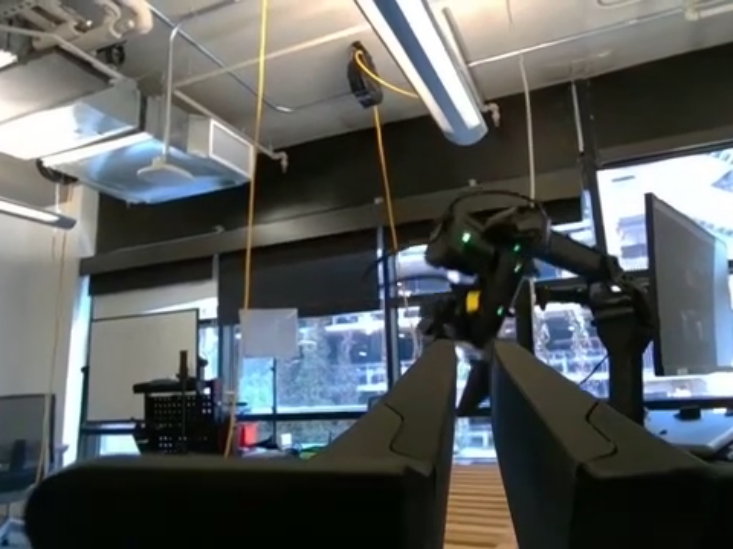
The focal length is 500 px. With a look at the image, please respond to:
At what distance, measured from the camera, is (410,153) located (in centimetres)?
361.0

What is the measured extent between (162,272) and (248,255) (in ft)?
2.797

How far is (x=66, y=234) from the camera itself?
4.403 meters

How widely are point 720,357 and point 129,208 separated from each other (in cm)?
449.8

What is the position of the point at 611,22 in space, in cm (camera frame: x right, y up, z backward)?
(141.9, 146.7, -273.5)

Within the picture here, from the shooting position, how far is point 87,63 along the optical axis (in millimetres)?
2779

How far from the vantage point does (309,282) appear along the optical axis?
149.06 inches

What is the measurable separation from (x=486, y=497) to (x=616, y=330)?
34.4cm

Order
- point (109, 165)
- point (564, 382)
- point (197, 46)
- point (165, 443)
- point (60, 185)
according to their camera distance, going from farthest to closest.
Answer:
point (60, 185), point (109, 165), point (197, 46), point (165, 443), point (564, 382)

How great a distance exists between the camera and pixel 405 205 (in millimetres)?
3549

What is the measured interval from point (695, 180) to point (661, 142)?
13.50 inches

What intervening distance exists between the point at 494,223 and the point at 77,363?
14.844 feet

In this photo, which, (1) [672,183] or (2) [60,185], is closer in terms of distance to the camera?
(1) [672,183]

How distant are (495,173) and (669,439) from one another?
2.600 metres

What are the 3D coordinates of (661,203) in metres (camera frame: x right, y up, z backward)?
(0.631, 0.152, -0.998)

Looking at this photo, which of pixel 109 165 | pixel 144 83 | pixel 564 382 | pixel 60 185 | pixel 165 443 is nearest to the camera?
pixel 564 382

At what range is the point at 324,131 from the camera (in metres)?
3.802

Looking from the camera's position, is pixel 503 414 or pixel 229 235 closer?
pixel 503 414

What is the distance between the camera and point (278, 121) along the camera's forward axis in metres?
3.668

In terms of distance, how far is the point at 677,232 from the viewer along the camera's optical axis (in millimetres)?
1054

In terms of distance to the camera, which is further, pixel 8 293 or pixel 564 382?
pixel 8 293

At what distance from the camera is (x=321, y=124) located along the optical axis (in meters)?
3.713

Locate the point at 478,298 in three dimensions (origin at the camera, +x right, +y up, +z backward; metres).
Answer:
(0.137, -0.029, -0.590)
